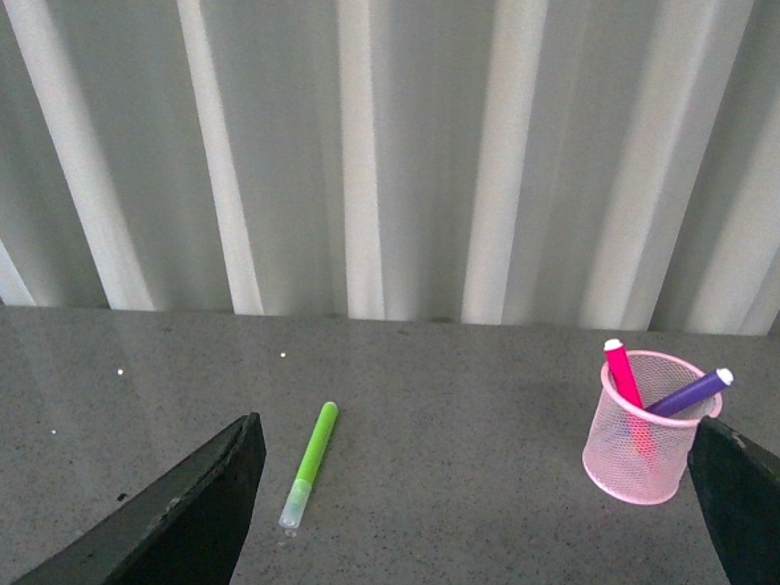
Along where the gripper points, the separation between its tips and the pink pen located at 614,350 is 255 mm.
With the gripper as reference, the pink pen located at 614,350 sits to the right.
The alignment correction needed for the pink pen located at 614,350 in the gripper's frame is 134 mm to the right and 144 mm down.
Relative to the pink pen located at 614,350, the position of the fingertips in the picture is lower.
